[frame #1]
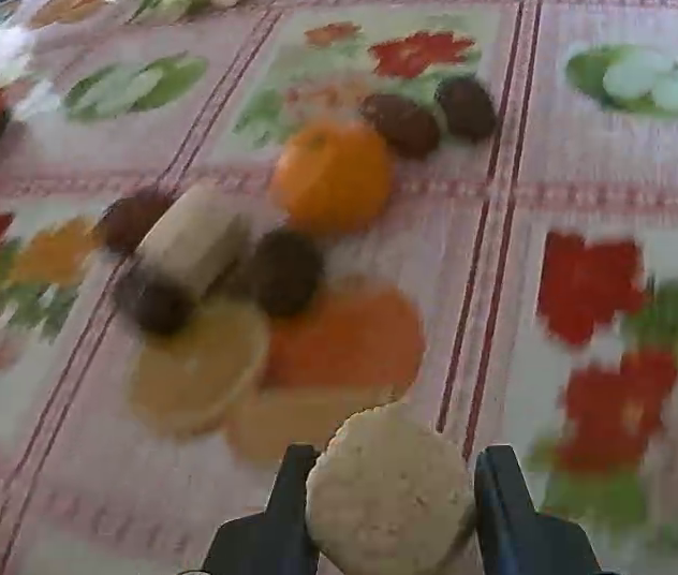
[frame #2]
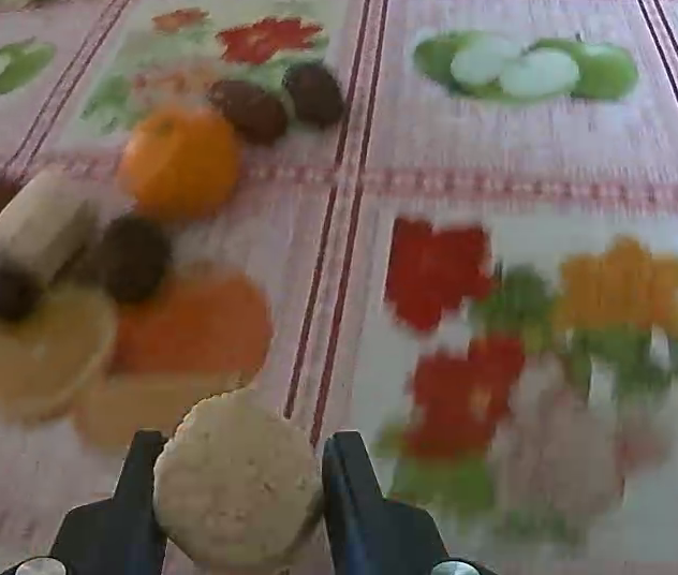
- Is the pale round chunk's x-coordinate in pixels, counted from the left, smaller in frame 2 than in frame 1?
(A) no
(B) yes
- B
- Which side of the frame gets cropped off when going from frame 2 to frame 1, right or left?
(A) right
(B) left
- A
